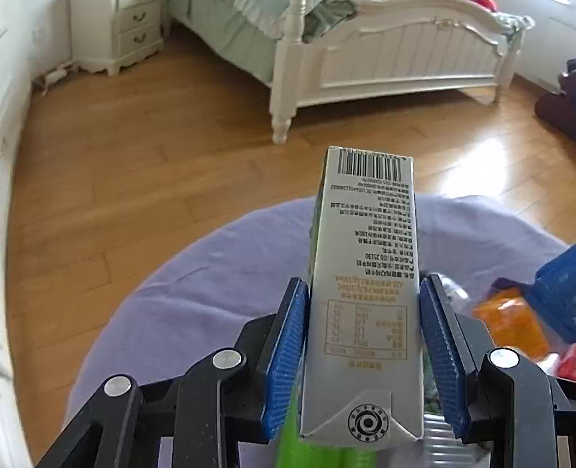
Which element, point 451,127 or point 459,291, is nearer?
point 459,291

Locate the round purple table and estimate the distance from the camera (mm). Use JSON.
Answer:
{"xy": [178, 311], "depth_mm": 264}

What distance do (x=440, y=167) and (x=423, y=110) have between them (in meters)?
0.594

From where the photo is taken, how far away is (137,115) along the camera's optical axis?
5.287ft

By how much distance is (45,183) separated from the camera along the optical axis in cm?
122.2

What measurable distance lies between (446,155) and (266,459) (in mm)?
1632

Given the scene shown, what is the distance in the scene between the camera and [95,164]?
1323 millimetres

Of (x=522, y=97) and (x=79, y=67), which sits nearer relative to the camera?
(x=79, y=67)

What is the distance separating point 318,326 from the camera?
0.112m

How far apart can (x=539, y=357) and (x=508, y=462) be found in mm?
257

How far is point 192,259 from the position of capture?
300 millimetres

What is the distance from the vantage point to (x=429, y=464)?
0.196m

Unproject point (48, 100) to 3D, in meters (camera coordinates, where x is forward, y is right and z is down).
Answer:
(1.714, -1.434, -0.710)

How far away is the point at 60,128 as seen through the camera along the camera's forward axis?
4.944ft

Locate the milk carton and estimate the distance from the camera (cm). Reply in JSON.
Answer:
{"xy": [363, 311], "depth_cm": 11.3}

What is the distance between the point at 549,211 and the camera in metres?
1.316

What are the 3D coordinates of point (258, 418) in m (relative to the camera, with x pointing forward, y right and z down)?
(0.071, -0.008, 0.038)

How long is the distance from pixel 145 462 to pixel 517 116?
2.701 meters

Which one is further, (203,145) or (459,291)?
(203,145)
